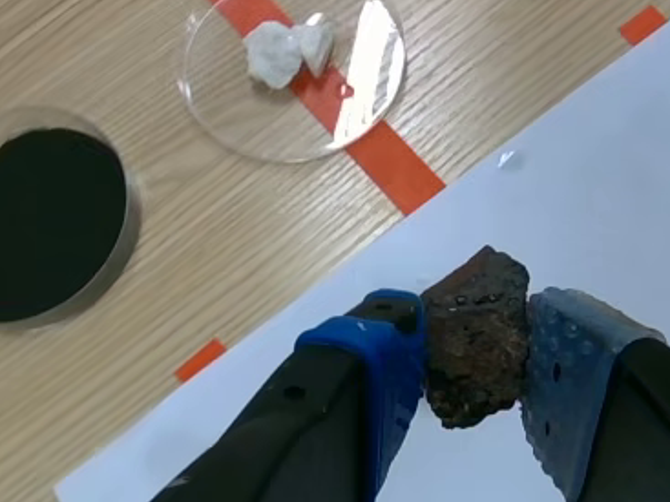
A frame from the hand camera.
Need the farther of the surface at (241, 455) and the surface at (230, 218) from the camera. The surface at (230, 218).
At what distance from the camera does the surface at (402, 229) appear? 26.7 centimeters.
Which sits closer to the camera, the surface at (397, 302) or the surface at (316, 276), in this frame? The surface at (397, 302).
Camera distance of the surface at (232, 216)? 27.9 centimeters.
